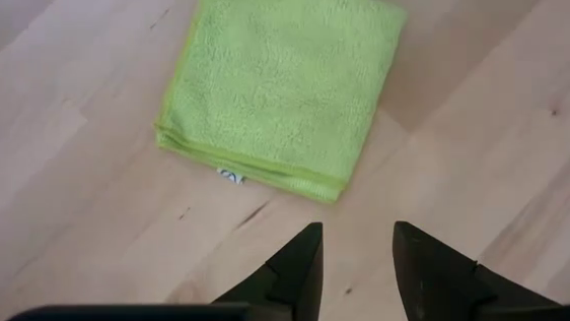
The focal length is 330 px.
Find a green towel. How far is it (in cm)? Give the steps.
Location: (270, 106)
Edges: (186, 46), (374, 110)
Size in the image = sqrt((374 - 186)^2 + (110 - 46)^2) = 199 px
Real size: about 14.7 cm
Depth = focal length * real size / size in the image = 330 * 14.7 / 199 = 24.4 cm
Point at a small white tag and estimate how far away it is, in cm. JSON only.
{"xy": [235, 178], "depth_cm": 24.3}
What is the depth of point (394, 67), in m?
0.25
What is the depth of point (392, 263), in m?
0.24
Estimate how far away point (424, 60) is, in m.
0.25
